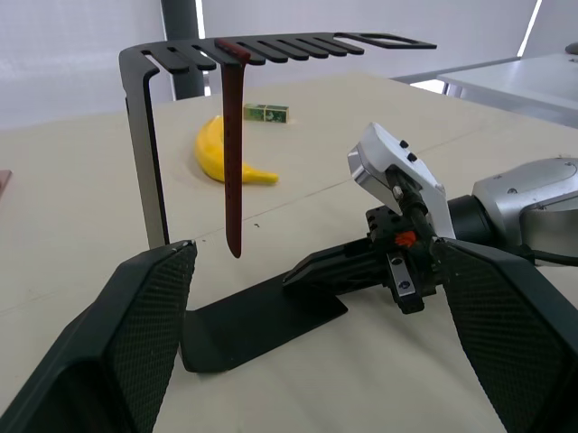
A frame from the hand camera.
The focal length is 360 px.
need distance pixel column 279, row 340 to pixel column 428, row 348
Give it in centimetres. ~9.6 cm
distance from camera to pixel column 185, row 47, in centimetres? ~13.4 cm
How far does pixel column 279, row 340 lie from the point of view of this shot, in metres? ~0.222 m
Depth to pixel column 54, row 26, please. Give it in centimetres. ~61.9 cm
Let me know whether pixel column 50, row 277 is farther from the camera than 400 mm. No
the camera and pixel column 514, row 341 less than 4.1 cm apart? No
